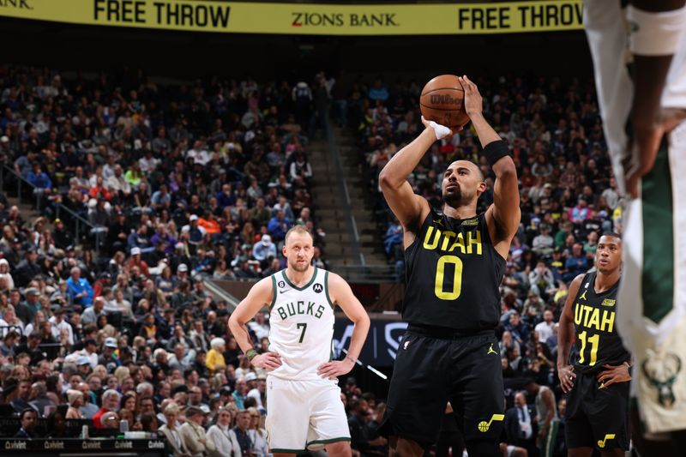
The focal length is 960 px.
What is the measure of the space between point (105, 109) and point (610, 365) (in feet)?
66.3

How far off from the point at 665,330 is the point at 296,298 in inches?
206

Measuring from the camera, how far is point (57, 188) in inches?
859

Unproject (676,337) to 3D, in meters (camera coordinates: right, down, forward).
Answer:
(0.92, 0.30, 2.65)

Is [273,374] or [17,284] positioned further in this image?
[17,284]

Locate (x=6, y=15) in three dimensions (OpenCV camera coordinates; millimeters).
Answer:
(-8566, -5434, 24453)

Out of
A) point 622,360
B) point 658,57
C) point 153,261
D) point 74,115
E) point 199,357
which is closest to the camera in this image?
point 658,57

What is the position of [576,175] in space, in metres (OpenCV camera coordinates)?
(6.03, -1.37, 24.80)

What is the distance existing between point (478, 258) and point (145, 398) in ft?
26.9

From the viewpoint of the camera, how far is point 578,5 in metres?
26.0

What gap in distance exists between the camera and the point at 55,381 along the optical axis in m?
13.3

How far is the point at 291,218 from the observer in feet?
74.0

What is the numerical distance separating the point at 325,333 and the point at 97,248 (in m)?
13.5

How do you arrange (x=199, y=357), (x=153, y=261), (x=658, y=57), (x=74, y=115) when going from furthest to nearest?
(x=74, y=115), (x=153, y=261), (x=199, y=357), (x=658, y=57)

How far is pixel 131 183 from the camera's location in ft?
74.3

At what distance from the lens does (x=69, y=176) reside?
2214cm

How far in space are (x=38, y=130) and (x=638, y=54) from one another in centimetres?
2265

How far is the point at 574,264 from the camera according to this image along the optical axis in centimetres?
2053

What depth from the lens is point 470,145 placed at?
26500 millimetres

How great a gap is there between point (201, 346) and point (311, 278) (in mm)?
8935

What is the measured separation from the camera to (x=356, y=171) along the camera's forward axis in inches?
1102

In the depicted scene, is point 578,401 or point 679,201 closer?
point 679,201

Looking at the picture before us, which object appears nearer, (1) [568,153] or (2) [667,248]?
(2) [667,248]
